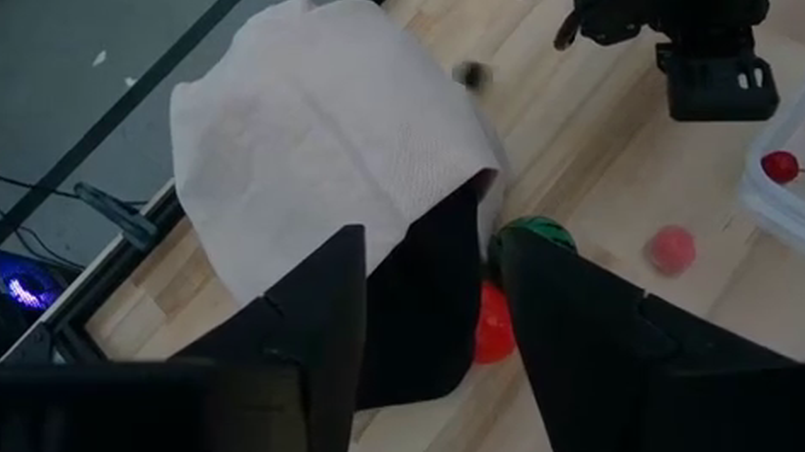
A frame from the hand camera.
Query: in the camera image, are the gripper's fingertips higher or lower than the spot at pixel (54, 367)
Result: higher
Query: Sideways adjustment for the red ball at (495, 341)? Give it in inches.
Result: 2.4in to the right
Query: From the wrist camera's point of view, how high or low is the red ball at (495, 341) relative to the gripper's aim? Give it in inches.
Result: 7.3in down
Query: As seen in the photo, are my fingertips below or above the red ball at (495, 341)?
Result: above
